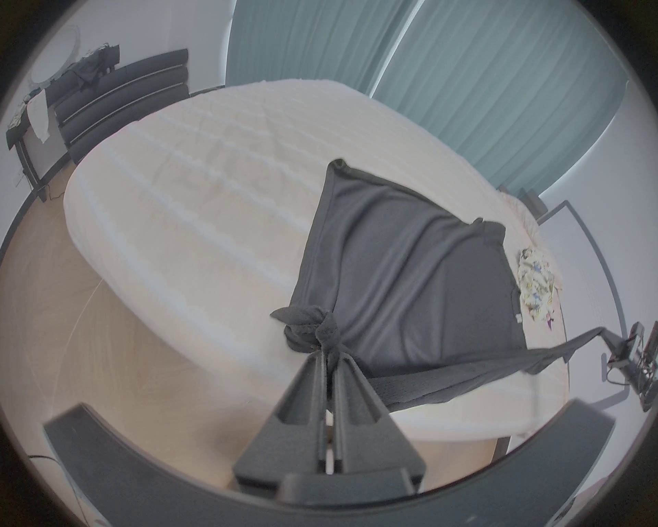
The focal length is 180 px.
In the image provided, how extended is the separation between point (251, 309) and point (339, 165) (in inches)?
10.44

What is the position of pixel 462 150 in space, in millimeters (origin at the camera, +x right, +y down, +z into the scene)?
(1134, -949, 1117)

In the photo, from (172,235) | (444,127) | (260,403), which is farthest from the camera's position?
(444,127)

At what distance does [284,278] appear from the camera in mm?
182

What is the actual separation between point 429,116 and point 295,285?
168.5cm

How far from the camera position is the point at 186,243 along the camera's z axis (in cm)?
16.1

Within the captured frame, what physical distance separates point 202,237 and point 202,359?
0.410 ft

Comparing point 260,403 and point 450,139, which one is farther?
point 450,139

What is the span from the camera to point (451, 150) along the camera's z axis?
2.983 feet

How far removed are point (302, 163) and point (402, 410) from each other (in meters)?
0.379

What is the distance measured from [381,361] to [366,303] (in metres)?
0.064

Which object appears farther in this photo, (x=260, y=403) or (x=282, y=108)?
(x=282, y=108)

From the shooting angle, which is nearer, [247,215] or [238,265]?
[238,265]

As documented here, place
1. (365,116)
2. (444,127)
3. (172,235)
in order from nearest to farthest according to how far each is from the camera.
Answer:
(172,235), (365,116), (444,127)

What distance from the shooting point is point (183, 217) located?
17.1 cm

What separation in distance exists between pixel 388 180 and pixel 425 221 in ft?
0.351

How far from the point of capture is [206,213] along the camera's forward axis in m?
0.183

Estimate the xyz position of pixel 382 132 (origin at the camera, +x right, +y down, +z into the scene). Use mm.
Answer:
(189, -451, 517)

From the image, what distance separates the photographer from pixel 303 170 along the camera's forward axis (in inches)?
10.74

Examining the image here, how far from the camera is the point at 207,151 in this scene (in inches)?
9.05

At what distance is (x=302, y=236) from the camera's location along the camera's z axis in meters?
0.213

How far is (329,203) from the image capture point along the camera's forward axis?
0.249m

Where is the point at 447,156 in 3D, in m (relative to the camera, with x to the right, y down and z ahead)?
(0.620, -0.555, 0.730)
